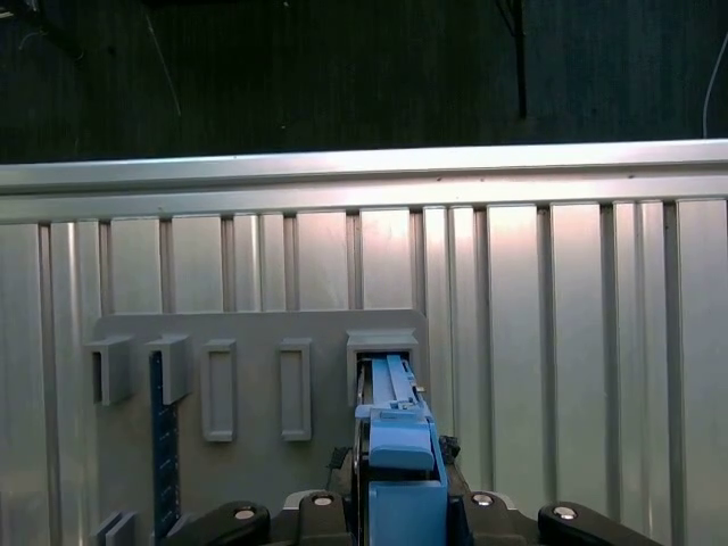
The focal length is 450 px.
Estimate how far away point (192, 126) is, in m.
1.091
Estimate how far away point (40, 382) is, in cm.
28.2
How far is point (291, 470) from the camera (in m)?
0.275
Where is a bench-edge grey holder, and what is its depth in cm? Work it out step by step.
Pixel: (294, 349)
Edges: (295, 338), (296, 440)
Apparent size = √((296 - 295)² + (440 - 338)²) = 102 px
Real size ≈ 6.0 cm
Depth = focal length · real size / apparent size = 450 · 6.0 / 102 = 26.5 cm
